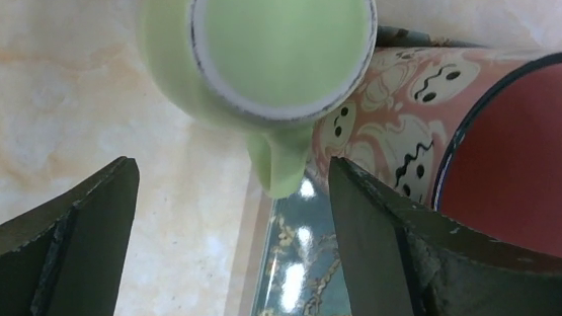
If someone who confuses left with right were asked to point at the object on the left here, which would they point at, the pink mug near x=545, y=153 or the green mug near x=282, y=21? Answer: the pink mug
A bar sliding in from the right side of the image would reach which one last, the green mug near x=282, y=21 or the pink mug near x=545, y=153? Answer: the green mug
